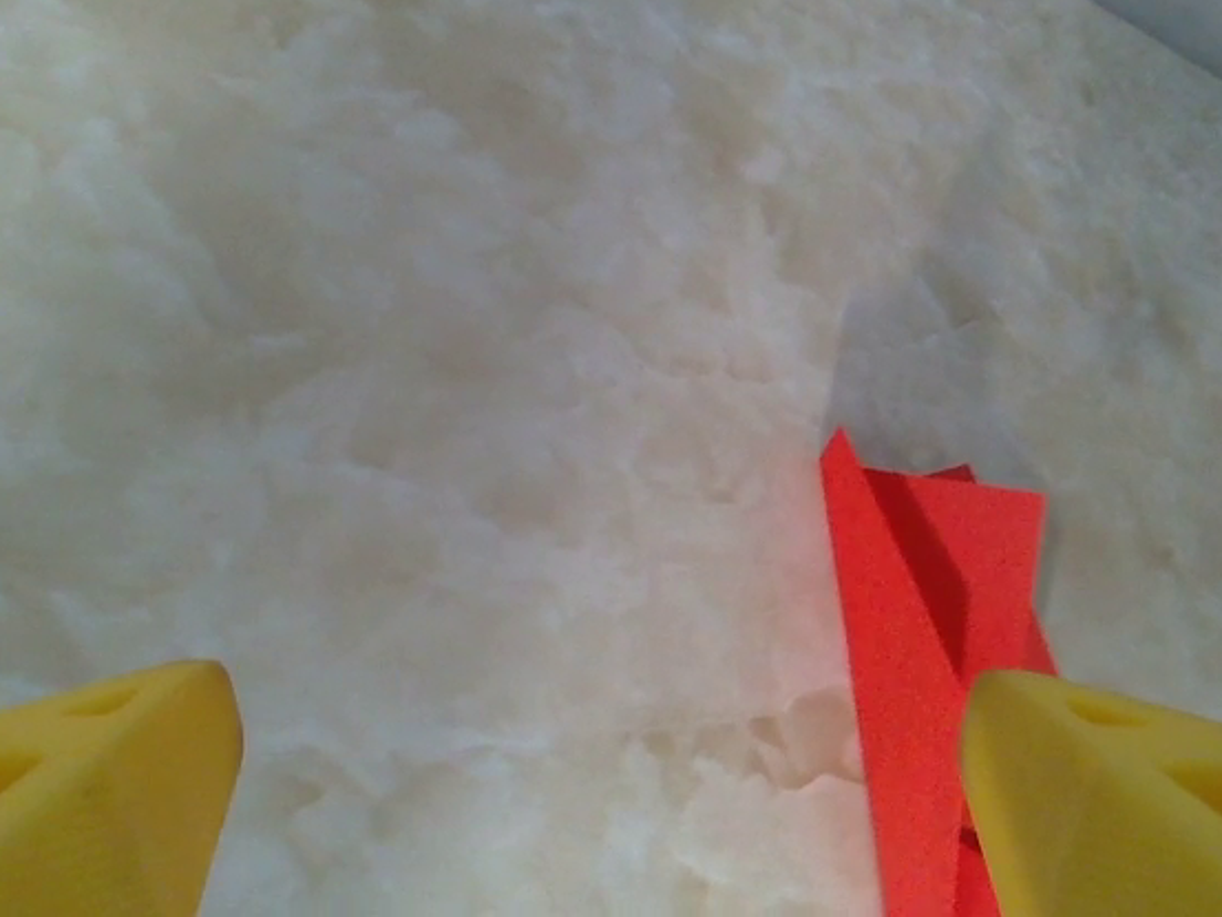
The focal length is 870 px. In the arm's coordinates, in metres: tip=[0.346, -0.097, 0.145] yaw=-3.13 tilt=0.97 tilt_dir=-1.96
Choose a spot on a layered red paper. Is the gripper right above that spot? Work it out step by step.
Layered red paper: pixel (933, 551)
Going straight down, the gripper lands at: (317, 737)
Gap right in the image ≈ 0.163 m
Gap up in the image ≈ 0.054 m
Image right, in the arm's axes = (cos(yaw), sin(yaw)) = (cos(-3.13), sin(-3.13)) = (-1.000, -0.012)
Image up, in the arm's axes = (-sin(yaw), cos(yaw)) = (0.012, -1.000)
Move = gap right * image right + gap up * image up = 0.163 * (-1.000, -0.012) + 0.054 * (0.012, -1.000) = (-0.162, -0.056) m
Target = tip + move = (0.346, -0.097) + (-0.162, -0.056) = (0.184, -0.153) m
Length of the move = sqrt((-0.162)^2 + (-0.056)^2) = 0.171 m
Lined up (within 0.02 m)? 0.171 >= 0.02, so no
